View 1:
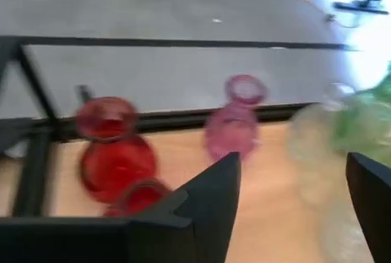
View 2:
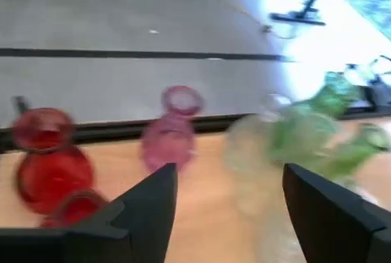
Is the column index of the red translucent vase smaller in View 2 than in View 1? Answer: Yes
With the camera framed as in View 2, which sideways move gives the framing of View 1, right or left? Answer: Left
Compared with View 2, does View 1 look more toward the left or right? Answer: Left
